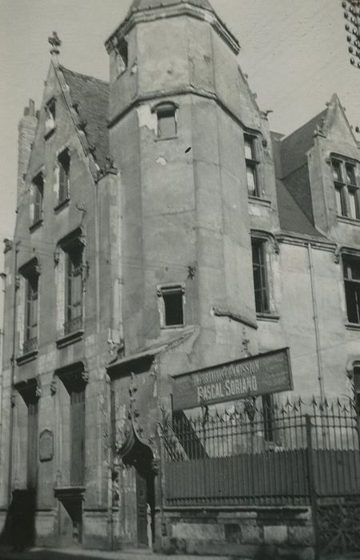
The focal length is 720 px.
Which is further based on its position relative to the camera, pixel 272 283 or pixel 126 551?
pixel 272 283

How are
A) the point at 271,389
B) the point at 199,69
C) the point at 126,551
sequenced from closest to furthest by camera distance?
the point at 271,389, the point at 126,551, the point at 199,69

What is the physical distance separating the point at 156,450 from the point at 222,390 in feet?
8.50

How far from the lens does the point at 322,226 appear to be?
25.7m

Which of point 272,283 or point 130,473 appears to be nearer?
point 130,473

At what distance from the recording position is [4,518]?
25.9 meters

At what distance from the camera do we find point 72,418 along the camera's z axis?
76.6 ft

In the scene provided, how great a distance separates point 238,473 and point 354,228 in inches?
534

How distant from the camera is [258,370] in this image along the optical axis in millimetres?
15180

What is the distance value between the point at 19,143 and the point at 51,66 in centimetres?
409

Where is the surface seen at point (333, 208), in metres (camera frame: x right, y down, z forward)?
(5.49, -2.57, 25.94)

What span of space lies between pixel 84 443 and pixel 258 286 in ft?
24.1

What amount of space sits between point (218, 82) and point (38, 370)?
37.9 ft

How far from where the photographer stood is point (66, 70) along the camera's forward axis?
1109 inches

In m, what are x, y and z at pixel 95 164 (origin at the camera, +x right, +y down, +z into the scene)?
(-2.78, -3.81, 23.83)

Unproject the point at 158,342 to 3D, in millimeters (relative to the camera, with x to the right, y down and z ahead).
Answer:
(-584, 1708, 19922)

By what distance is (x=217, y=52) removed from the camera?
23234mm

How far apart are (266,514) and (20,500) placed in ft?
42.3

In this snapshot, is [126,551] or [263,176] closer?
[126,551]

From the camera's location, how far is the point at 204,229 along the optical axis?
2075 cm

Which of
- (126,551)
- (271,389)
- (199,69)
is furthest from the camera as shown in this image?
(199,69)

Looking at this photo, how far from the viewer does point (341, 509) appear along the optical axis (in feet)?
43.6

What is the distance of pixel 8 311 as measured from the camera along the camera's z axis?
2859 centimetres
